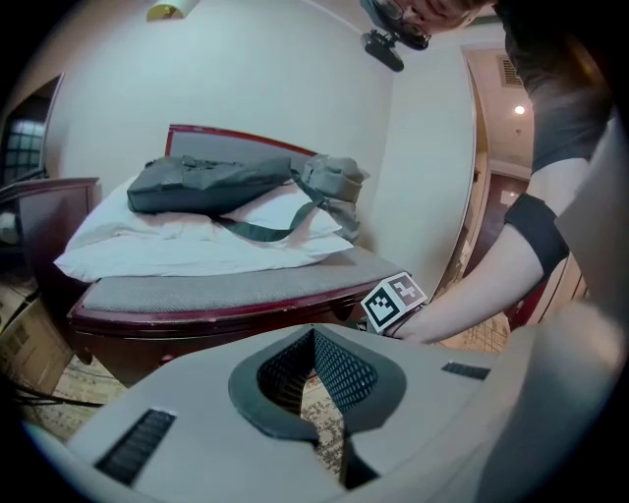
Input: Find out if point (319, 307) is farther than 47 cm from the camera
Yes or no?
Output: no
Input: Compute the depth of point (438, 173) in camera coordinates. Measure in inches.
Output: roughly 27.5 in
